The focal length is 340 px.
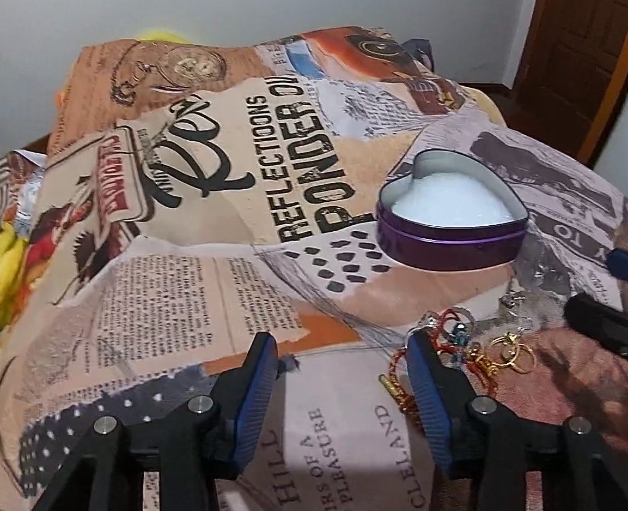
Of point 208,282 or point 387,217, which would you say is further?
point 387,217

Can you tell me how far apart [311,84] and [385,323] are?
317 mm

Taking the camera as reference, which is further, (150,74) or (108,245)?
(150,74)

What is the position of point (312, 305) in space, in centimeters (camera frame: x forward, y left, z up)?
(18.1, 0.1, -2.7)

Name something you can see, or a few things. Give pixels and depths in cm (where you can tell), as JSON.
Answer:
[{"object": "bedspread", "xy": [189, 298], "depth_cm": 16.3}, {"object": "open purple heart-shaped tin", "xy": [452, 216], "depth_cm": 20.5}, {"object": "wooden door", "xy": [592, 14]}]

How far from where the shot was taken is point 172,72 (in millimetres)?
476

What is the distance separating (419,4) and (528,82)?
921 mm

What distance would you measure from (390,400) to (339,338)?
0.04 m

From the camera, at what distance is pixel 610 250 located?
192mm

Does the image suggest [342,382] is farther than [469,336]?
No

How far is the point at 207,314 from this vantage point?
6.21 inches

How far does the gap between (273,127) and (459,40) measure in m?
1.81

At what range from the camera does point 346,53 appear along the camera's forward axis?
2.056 feet

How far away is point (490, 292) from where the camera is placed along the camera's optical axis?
0.19 metres

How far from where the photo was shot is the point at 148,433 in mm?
67

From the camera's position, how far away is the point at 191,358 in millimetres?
138

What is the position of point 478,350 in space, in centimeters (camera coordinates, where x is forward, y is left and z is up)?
(16.3, -9.0, -5.3)

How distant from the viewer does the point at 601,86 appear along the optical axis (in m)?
1.10
